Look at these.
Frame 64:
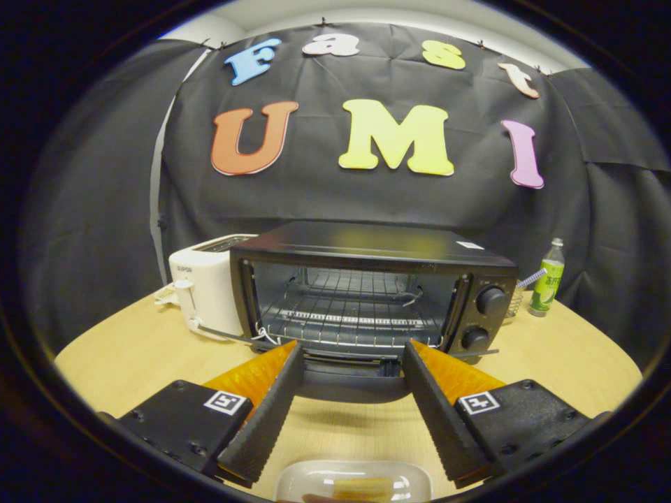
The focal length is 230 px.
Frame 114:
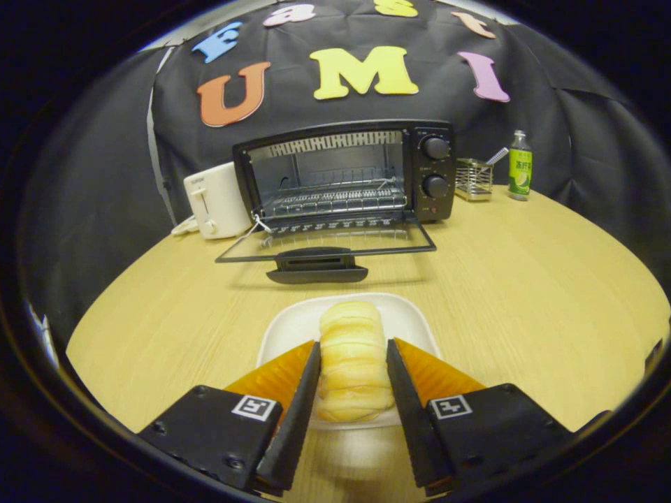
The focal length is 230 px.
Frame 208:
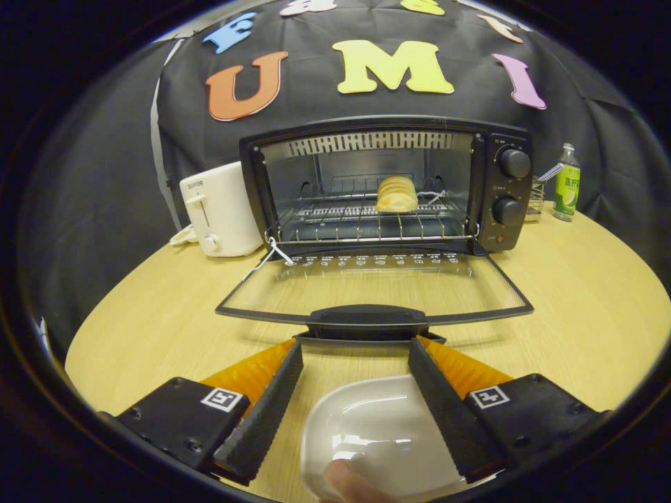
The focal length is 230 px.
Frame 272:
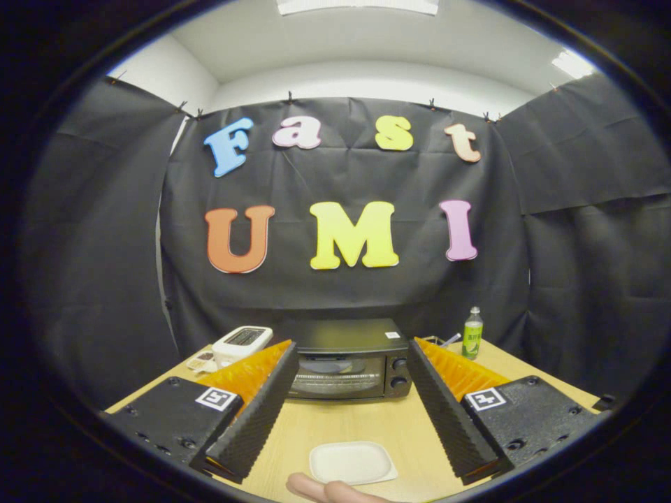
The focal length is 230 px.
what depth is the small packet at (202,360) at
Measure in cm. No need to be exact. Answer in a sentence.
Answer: The photo places the small packet at (202,360) at a depth of 57cm.
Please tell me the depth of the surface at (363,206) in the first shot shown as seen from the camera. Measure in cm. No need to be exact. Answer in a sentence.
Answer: From the lens, the surface at (363,206) in the first shot shown is about 58cm away.
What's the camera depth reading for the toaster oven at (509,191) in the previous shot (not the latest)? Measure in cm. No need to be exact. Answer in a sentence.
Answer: In camera coordinates, the toaster oven at (509,191) in the previous shot (not the latest) has a depth of 18cm.
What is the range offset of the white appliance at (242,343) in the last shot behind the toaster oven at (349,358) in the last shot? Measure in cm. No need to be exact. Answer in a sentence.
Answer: The camera's distance to the white appliance at (242,343) in the last shot is greater than its distance to the toaster oven at (349,358) in the last shot by 8cm.
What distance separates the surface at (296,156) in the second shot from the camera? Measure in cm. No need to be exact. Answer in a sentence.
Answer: Relative to the camera, the surface at (296,156) in the second shot sits at a depth of 61cm.
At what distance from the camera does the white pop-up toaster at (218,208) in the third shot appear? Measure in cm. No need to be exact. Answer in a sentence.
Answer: The z-distance from the camera to the white pop-up toaster at (218,208) in the third shot is 27cm.
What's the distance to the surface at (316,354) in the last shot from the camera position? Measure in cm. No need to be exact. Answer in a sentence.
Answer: Seen from the camera, the surface at (316,354) in the last shot lies at a depth of 44cm.
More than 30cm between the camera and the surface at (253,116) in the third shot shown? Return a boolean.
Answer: true
